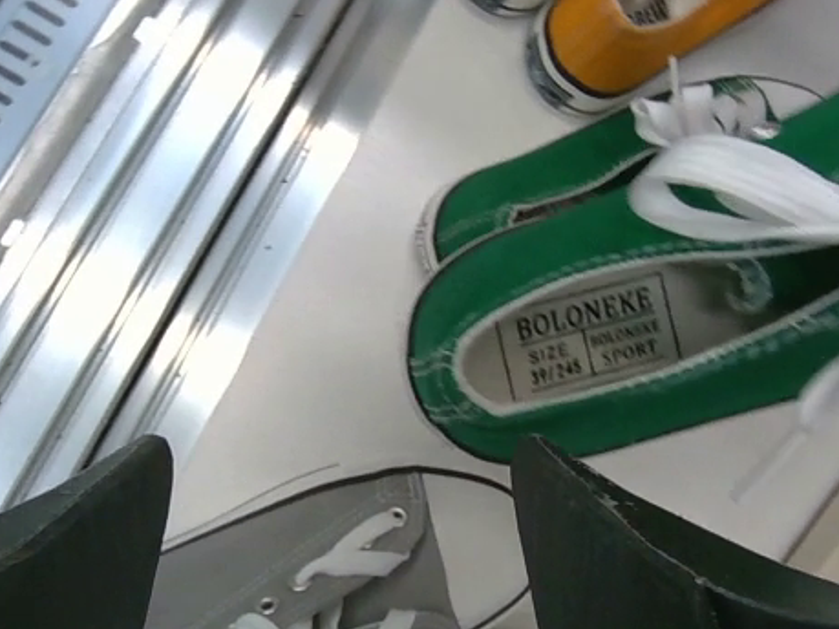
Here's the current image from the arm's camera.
[request] If a robot asked for the leftmost of the green shoe @ (594,330) and the grey shoe @ (326,595) picked the green shoe @ (594,330), did it make a mistake?
[reply] yes
[request] For which would a laser rangefinder at the camera measure a longer light flight time: the grey shoe @ (326,595) or the green shoe @ (594,330)?
[reply] the grey shoe
[request] If a strip of tape covers one side edge of the picture far enough to hide the grey shoe @ (326,595) but not the green shoe @ (594,330), which edge is it on: right or left?
[reply] left
[request] Suppose the photo is turned upside down. Does the green shoe @ (594,330) end up nearer the bottom than the grey shoe @ (326,595)?
[reply] yes
